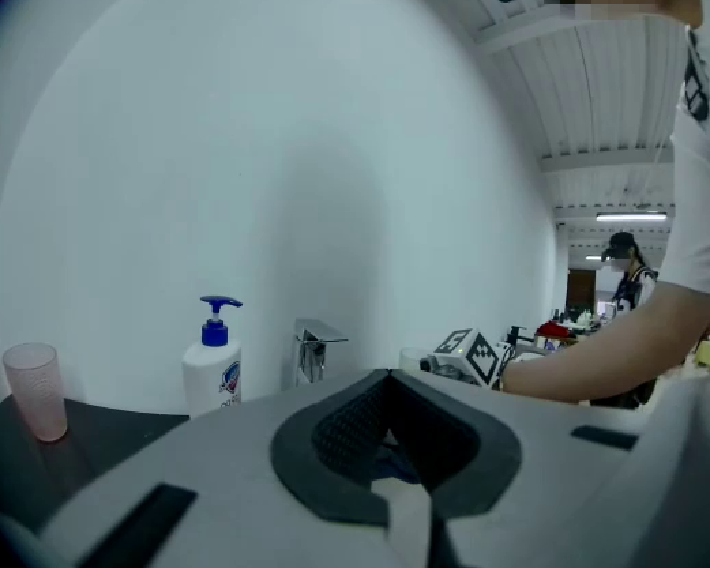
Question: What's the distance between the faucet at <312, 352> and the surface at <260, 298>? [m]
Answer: 0.123 metres

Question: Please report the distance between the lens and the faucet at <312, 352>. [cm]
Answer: 29.5 centimetres

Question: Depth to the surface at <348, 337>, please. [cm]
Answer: 43.0 centimetres

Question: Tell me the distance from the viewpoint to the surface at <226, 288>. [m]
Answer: 0.301 metres

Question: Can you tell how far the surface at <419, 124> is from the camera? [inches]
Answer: 18.7 inches

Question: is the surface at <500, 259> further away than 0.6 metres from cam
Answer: yes

